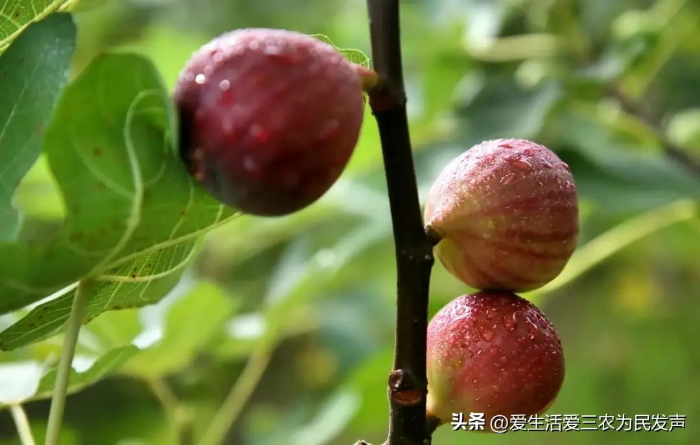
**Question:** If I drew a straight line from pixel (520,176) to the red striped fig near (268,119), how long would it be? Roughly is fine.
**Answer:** around 10 cm

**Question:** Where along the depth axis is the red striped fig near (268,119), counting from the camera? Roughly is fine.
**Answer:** around 26 cm

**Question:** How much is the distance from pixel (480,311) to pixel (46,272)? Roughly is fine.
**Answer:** around 13 cm

